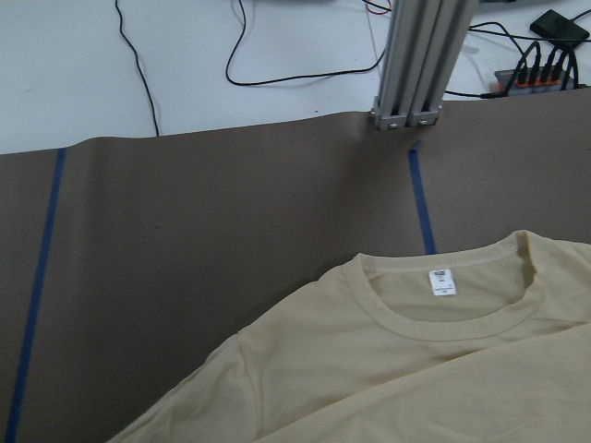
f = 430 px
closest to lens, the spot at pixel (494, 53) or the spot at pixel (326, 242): the spot at pixel (326, 242)
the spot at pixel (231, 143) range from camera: 0.488 metres
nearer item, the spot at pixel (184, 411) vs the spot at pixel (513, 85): the spot at pixel (184, 411)
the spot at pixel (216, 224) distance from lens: 0.448 metres
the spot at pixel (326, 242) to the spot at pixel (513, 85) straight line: 0.370 metres
